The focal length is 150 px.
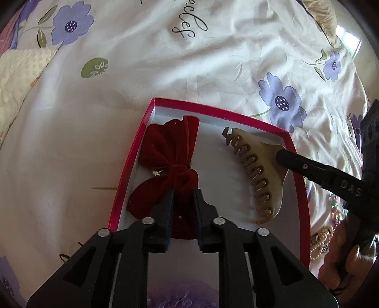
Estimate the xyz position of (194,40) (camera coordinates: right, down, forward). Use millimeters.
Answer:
(25, -236, 231)

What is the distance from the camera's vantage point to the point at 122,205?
0.375 feet

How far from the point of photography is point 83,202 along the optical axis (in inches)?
4.66

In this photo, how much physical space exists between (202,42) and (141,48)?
124 millimetres

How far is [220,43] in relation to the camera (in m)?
0.24

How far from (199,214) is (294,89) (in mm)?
406

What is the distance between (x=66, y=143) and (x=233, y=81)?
0.28 m

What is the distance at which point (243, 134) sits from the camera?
6.44 inches

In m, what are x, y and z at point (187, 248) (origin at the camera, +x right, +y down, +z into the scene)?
(0.004, 0.084, 0.113)

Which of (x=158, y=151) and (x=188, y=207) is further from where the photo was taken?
(x=158, y=151)

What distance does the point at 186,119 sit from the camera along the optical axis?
0.16 meters

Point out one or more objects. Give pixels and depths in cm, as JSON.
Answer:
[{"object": "dark red velvet bow", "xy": [169, 155], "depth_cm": 14.5}, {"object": "red-rimmed box", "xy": [298, 180], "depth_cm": 14.9}]

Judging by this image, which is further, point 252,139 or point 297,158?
point 252,139

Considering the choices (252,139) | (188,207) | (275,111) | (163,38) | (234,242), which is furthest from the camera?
(275,111)

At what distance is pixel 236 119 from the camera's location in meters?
0.19

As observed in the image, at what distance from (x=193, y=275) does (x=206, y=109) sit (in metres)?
0.19

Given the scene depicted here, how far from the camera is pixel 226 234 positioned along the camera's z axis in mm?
64

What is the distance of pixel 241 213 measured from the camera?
0.453ft
